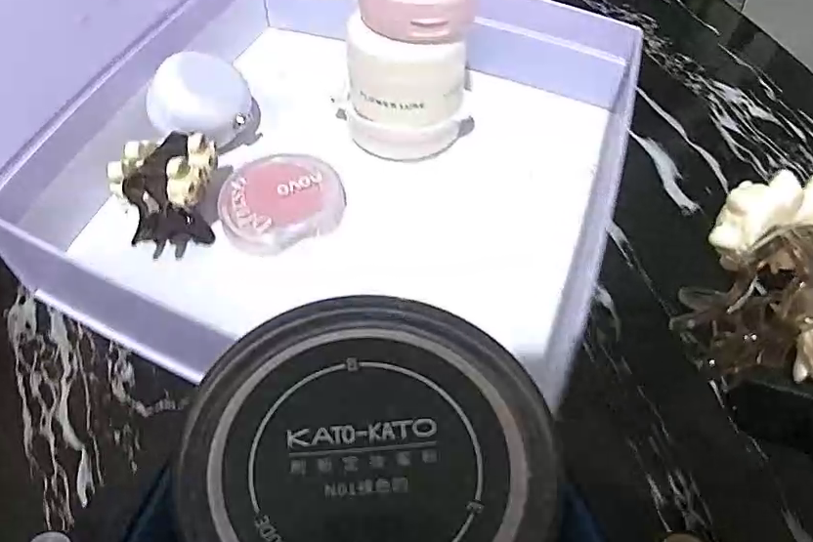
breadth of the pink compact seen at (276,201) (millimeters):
55
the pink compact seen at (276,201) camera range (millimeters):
259
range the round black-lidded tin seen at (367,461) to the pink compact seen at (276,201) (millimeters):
181
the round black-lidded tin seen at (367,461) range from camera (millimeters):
92
